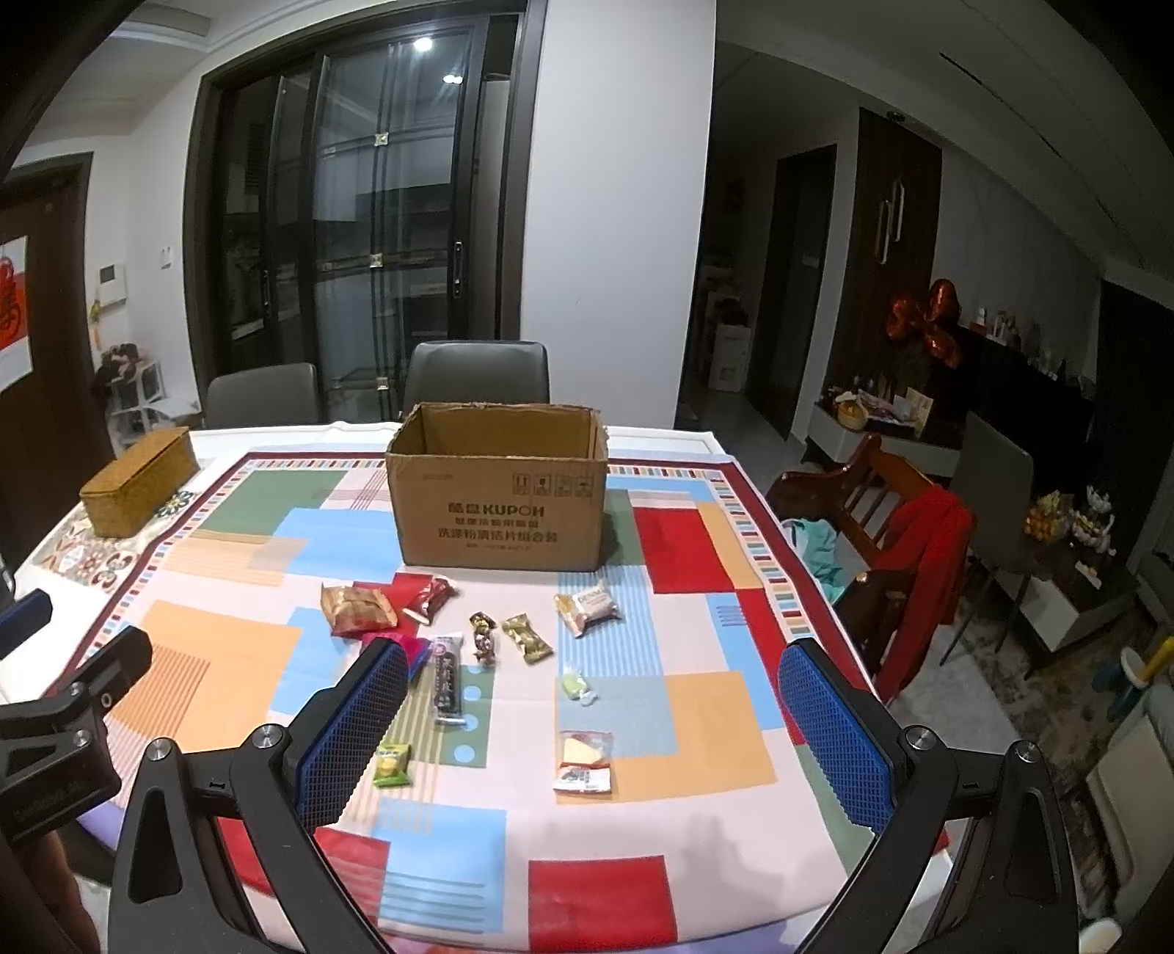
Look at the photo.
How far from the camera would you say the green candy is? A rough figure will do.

29 cm

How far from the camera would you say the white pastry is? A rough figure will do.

45 cm

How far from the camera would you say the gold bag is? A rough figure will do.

40 cm

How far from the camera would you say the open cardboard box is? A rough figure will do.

46 cm

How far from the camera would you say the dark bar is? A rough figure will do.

37 cm

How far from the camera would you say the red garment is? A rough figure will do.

63 cm

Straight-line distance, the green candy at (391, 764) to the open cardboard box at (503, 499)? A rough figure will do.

28 cm

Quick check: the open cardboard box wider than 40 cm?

no

